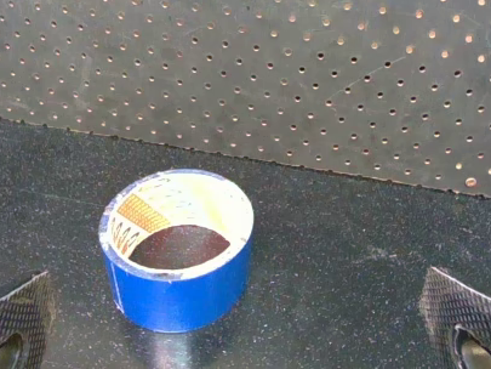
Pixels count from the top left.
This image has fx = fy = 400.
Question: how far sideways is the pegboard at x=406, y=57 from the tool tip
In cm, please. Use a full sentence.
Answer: To be in line with the pegboard at x=406, y=57, the fingertips should slide 12.0 centimeters to the right.

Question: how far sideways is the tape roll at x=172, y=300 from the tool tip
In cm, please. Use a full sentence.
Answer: To be in line with the tape roll at x=172, y=300, the fingertips should slide 3.7 centimeters to the left.

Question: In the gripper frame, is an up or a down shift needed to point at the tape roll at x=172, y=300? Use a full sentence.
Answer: To aim directly at the tape roll at x=172, y=300, the end effector must shift, in its own frame, down.

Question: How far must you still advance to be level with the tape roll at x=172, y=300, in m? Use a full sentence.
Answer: The tape roll at x=172, y=300 lies ahead of the gripper tips, along the gripper axis, by 0.073 meters.

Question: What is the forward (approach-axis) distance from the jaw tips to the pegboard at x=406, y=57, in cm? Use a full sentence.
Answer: To be level with the pegboard at x=406, y=57, the gripper must still advance 22.2 centimeters.

